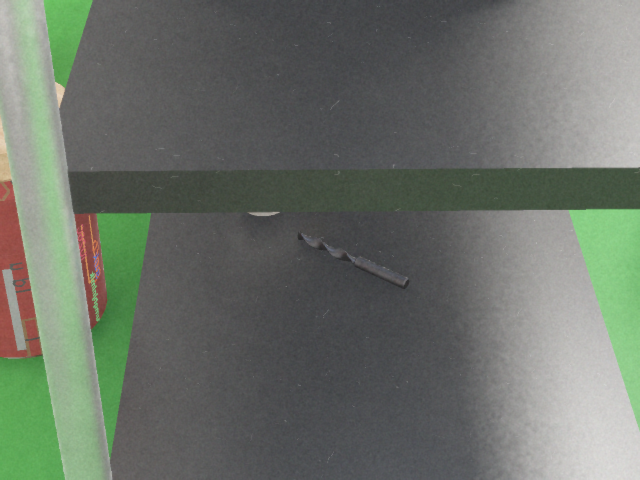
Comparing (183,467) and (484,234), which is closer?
(183,467)

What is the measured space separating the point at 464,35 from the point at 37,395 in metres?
0.220

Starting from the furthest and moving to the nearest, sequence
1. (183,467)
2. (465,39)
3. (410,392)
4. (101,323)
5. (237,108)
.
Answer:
(101,323) → (410,392) → (183,467) → (465,39) → (237,108)

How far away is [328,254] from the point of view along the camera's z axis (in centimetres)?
52.3

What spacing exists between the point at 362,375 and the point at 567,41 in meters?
0.155

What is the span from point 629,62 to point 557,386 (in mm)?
143

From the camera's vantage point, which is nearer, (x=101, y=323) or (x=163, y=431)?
(x=163, y=431)

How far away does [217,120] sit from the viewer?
33.5 centimetres

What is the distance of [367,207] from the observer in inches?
12.70

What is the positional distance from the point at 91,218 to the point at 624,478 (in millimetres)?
223

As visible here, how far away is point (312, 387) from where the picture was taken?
1.494ft

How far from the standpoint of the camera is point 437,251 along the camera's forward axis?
525 mm

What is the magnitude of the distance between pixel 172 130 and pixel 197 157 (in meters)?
0.016

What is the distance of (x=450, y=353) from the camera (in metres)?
0.471

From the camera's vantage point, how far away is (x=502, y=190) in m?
0.320

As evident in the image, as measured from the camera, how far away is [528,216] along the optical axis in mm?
546

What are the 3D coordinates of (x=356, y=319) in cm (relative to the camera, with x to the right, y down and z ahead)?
(1.5, 3.2, 48.8)

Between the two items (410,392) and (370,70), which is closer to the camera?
(370,70)

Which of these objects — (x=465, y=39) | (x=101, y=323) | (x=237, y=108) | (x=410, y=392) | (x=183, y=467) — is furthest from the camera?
(x=101, y=323)

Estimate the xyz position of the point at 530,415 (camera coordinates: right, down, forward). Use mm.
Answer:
(78, 65, 444)

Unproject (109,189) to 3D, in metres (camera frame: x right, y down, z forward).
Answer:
(-0.055, -0.013, 0.318)

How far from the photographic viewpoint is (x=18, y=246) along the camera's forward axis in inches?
17.68

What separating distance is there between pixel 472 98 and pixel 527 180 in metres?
0.038
